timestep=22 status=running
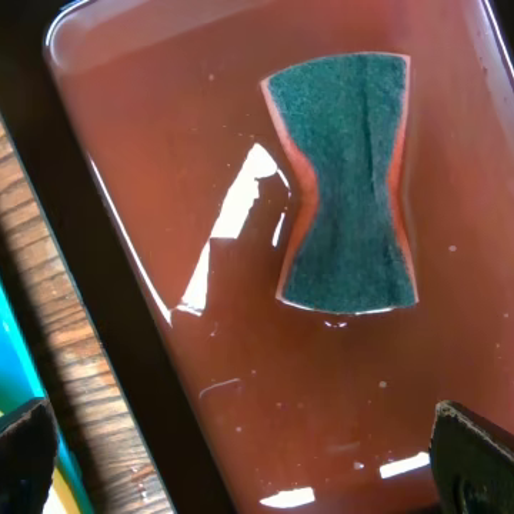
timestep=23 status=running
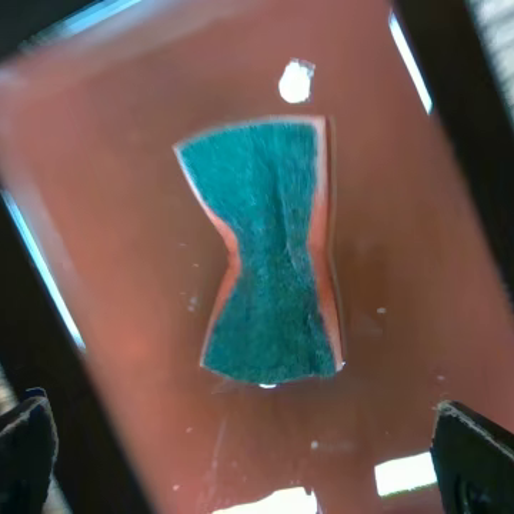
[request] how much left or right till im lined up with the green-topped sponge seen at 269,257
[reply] right 9mm
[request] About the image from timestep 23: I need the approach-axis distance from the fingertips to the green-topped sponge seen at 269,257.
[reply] ~70mm
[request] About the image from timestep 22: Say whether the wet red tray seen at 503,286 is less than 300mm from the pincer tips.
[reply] yep
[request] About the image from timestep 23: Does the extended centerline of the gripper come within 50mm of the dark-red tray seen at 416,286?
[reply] nope
